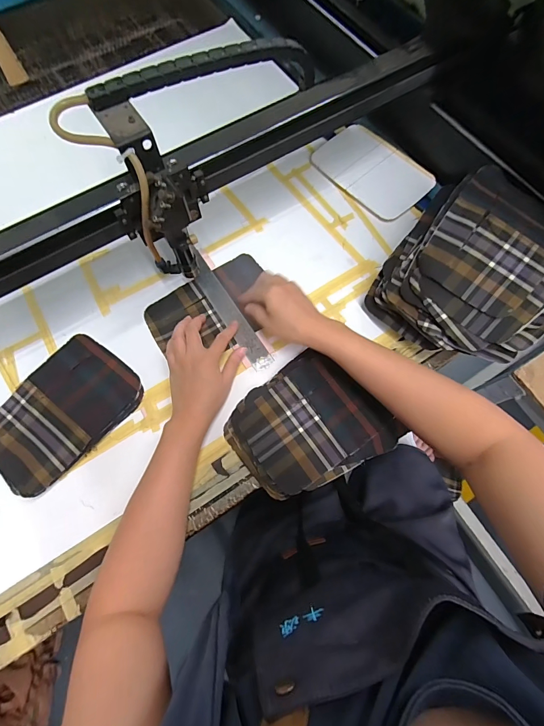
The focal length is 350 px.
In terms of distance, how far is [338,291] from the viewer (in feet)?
1.767

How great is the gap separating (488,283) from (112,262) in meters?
0.539

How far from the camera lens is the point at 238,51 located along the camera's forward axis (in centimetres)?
39.4

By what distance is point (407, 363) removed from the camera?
389mm

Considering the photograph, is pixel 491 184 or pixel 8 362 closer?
pixel 491 184

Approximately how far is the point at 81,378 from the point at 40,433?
87 mm

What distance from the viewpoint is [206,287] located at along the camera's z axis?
54.4 centimetres

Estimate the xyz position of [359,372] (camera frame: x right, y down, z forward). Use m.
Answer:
(0.105, 0.011, 0.415)

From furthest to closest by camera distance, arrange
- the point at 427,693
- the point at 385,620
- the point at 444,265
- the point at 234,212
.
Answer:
the point at 234,212, the point at 444,265, the point at 385,620, the point at 427,693

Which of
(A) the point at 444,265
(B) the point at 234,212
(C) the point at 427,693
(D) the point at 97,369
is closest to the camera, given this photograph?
(C) the point at 427,693

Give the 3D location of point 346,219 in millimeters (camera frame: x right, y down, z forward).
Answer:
(126, -242, 582)

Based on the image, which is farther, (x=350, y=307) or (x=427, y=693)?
(x=350, y=307)

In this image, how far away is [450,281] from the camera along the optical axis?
42.7 cm

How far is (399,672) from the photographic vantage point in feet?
0.735

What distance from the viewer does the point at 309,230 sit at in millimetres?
579

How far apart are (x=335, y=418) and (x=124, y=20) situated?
97.6 centimetres

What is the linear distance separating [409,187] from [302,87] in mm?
238

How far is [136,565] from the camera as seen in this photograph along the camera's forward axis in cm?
35.8

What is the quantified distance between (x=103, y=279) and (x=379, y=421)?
469 mm

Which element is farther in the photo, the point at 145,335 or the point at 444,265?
the point at 145,335

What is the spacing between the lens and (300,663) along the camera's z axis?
245 millimetres

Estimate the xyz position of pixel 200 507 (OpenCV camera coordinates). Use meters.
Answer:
(-0.092, 0.185, 0.442)

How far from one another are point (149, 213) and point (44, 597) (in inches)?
18.45
